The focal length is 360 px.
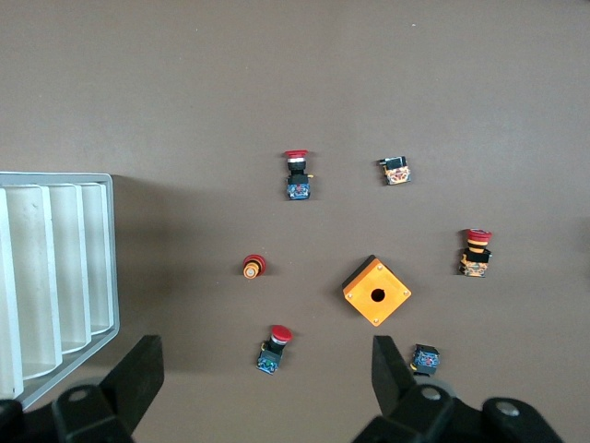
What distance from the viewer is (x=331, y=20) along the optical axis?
56.0 cm

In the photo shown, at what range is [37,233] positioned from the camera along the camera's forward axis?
1.515 feet

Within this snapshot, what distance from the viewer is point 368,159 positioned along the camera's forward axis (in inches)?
23.10

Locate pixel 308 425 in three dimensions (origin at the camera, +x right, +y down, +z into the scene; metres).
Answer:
(0.020, 0.369, 0.655)

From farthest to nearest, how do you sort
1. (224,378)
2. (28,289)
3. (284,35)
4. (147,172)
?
(224,378), (147,172), (284,35), (28,289)

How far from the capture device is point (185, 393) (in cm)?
65.4

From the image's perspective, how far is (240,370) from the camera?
0.64m

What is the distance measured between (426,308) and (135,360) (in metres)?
0.57

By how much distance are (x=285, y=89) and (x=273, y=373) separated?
1.613 feet

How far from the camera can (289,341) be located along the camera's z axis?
63.3 centimetres

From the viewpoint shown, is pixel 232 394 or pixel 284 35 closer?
pixel 284 35

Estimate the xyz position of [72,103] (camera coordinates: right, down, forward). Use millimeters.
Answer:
(-375, -203, 590)

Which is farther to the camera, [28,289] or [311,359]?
[311,359]

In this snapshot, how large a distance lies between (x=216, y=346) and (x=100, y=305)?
0.683 feet

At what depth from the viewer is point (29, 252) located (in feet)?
1.49

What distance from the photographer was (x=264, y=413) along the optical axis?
65.5cm

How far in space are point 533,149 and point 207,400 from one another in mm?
710

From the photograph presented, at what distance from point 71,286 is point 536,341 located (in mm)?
768

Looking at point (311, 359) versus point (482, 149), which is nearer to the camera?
point (482, 149)

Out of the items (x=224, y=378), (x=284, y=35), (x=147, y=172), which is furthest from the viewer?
(x=224, y=378)

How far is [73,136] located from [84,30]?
0.17m

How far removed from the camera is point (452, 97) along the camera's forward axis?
1.866ft

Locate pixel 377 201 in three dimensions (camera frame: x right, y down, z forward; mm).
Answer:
(133, -40, 595)
